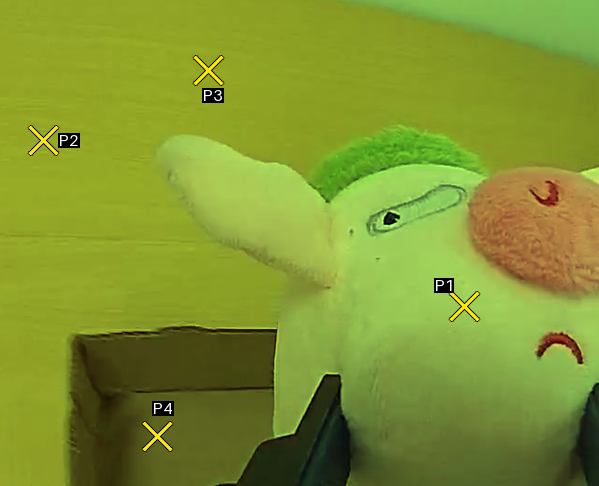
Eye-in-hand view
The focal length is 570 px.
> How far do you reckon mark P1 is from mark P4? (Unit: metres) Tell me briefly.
It's about 0.263 meters.
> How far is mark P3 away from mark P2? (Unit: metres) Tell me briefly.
Straight line: 0.181 meters.
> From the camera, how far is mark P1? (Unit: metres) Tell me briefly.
It's roughly 0.100 meters from the lens.
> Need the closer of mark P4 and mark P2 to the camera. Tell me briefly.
Mark P4.
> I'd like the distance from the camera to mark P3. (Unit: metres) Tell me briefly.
It's about 0.537 meters away.
